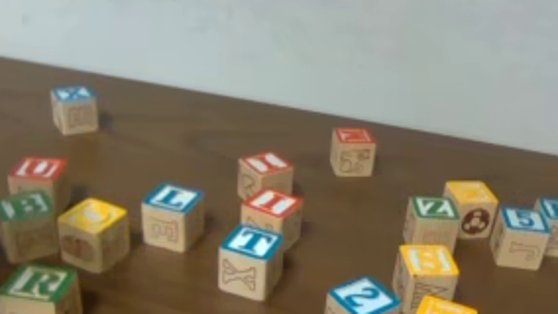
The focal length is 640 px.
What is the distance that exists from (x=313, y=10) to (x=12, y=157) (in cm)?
28.7

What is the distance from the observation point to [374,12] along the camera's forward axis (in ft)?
1.92

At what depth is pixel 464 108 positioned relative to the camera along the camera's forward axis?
1.961ft

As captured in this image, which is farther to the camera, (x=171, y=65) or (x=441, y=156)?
(x=171, y=65)

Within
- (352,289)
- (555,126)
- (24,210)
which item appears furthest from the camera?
(555,126)

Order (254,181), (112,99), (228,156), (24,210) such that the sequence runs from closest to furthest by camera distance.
(24,210)
(254,181)
(228,156)
(112,99)

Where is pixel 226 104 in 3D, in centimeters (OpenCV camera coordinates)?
(-4.9, -4.9, 63.7)

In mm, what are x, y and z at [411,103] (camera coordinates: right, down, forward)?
(127, -51, 609)

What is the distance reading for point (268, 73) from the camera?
2.090ft

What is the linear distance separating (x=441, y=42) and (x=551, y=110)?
0.394 ft

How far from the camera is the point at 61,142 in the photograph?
542mm

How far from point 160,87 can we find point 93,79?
67mm

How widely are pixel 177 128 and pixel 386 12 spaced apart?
21.3 centimetres

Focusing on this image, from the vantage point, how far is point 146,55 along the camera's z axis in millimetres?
665

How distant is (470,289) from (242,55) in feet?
1.12

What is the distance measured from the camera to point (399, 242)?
43.8 cm

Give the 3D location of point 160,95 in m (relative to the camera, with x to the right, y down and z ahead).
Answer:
(-0.114, -0.059, 0.645)

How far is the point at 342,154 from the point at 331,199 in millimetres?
44

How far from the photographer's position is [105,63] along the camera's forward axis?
68.2cm

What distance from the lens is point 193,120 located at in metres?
0.60

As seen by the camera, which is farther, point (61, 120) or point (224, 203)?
point (61, 120)

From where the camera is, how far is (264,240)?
37.4cm

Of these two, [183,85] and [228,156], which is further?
[183,85]
